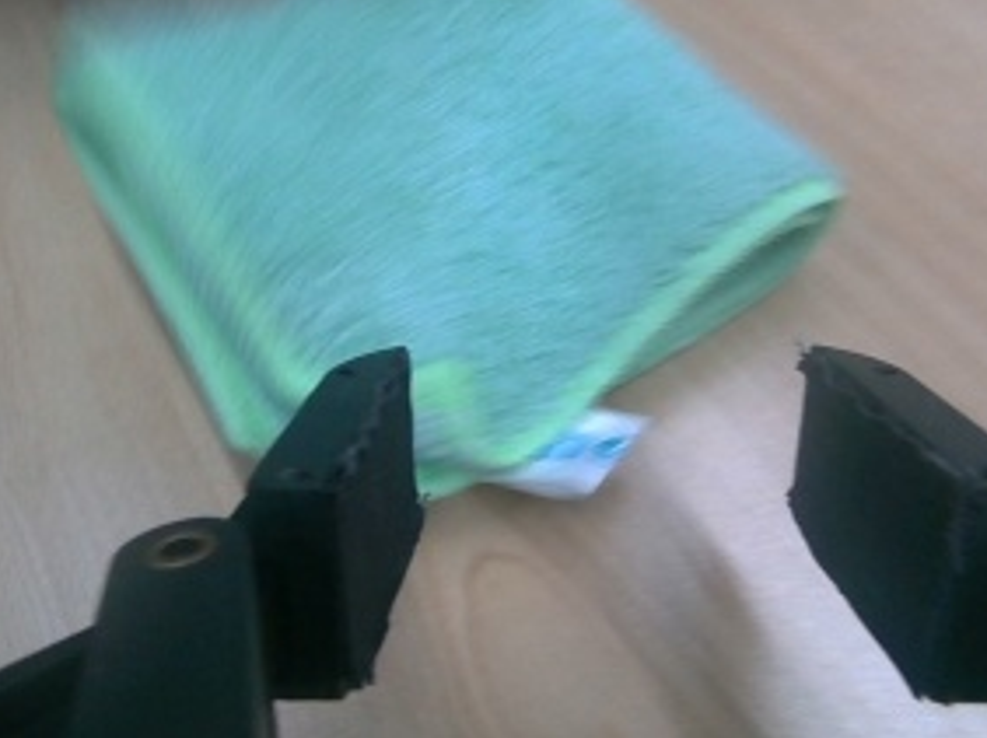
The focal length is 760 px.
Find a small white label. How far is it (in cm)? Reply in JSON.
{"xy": [582, 456], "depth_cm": 14.1}
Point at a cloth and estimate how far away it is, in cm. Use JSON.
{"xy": [449, 204], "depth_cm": 16.2}
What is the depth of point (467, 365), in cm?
14.5
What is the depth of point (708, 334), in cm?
16.2
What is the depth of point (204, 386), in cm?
16.9
